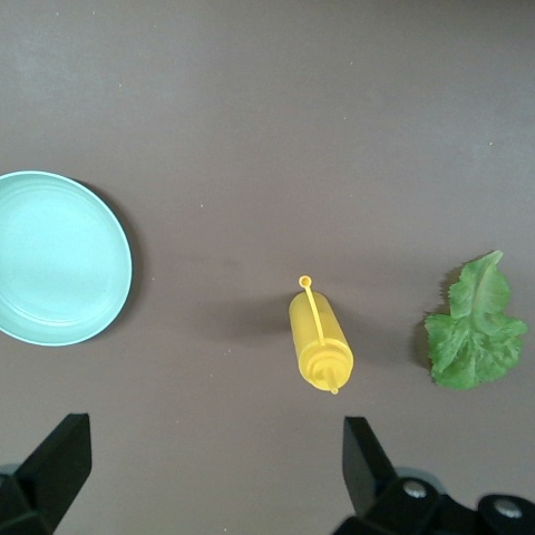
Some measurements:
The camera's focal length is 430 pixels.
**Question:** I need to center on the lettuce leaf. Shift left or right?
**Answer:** Right.

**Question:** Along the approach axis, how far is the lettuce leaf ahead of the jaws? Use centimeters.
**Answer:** 33.4 centimeters.

